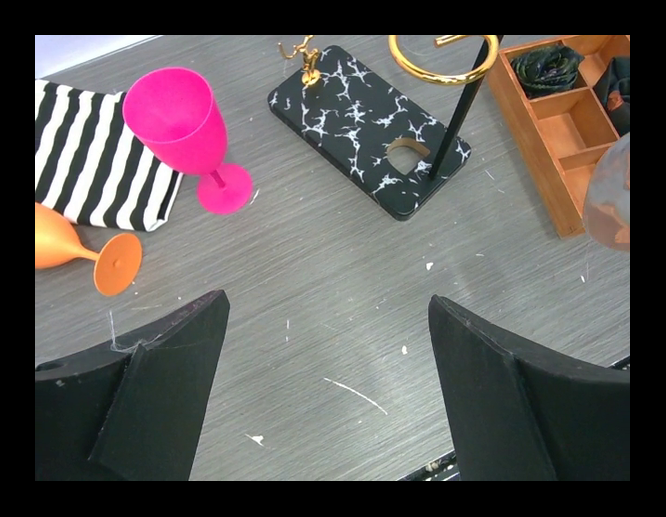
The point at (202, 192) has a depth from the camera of 18.9 inches.
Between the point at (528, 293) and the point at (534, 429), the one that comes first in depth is the point at (534, 429).
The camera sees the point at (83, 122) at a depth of 20.1 inches.
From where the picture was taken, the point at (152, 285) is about 17.6 inches away.
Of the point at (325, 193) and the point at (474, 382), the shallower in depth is the point at (474, 382).
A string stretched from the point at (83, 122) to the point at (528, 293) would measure 25.1 inches.
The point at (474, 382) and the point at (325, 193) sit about 15.6 inches from each other.
